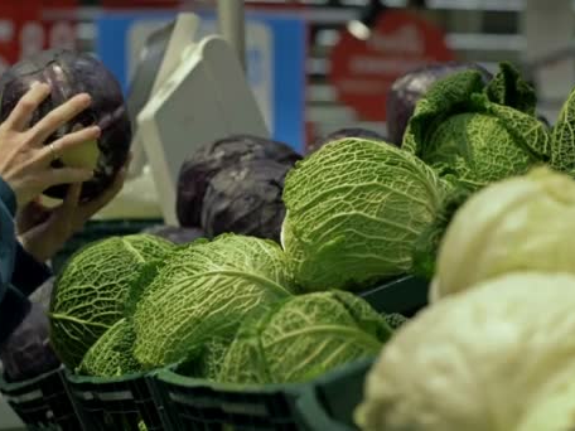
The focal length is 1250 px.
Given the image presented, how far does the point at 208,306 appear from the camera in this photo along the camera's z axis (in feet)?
6.23

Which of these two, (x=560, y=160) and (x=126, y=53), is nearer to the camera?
(x=560, y=160)

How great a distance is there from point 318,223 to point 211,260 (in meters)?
0.18

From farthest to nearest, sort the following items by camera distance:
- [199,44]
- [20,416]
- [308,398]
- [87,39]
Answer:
[87,39]
[199,44]
[20,416]
[308,398]

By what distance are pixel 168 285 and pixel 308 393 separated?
0.71 m

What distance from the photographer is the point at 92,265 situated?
2.40 metres

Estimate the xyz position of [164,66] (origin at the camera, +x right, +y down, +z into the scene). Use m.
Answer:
(-0.37, -0.45, 3.73)

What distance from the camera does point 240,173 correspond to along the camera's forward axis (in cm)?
276

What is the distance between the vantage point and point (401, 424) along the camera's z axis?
3.45 ft

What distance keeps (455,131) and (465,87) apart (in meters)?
0.10

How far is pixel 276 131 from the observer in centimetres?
514

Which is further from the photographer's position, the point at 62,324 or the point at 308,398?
the point at 62,324

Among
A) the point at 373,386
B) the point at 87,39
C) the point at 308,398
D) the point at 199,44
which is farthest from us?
the point at 87,39

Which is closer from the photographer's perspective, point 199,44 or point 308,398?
point 308,398

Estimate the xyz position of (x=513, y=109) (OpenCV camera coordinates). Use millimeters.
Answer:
(411, -194, 2281)

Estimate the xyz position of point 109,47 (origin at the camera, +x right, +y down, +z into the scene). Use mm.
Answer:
(-727, -686, 5085)

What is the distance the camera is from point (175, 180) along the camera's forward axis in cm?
350

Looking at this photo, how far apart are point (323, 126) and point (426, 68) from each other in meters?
16.4

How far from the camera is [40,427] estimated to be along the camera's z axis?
2.65m

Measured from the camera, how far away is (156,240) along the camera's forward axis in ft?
8.25

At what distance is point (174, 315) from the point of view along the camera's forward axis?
192 centimetres

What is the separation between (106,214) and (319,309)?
7.96ft

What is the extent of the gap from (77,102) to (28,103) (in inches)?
4.1
